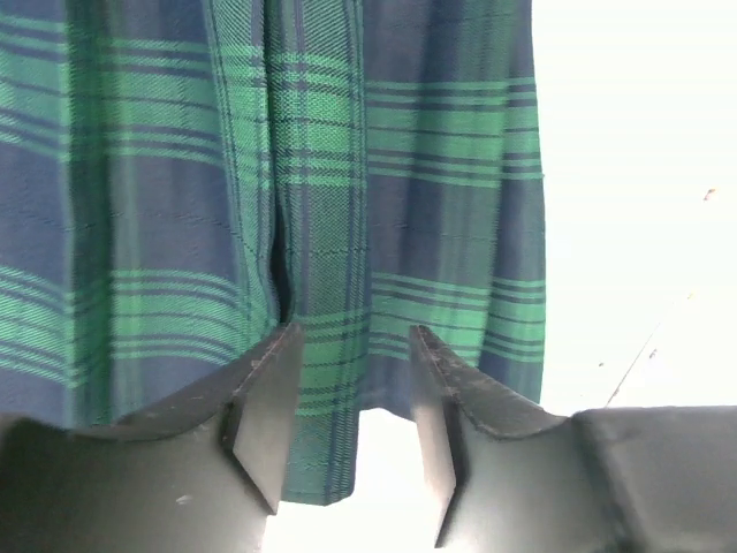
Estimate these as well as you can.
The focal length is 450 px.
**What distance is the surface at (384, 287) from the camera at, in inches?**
Roughly 8.0 in from the viewpoint.

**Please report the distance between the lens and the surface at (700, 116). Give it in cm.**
I'd estimate 21.1 cm.

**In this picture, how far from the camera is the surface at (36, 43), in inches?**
5.8 in or so.

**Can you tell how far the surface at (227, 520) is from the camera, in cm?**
Close to 7.9 cm.

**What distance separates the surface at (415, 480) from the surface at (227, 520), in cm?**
Just about 20.2 cm.

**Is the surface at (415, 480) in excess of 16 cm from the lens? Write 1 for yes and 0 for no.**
1

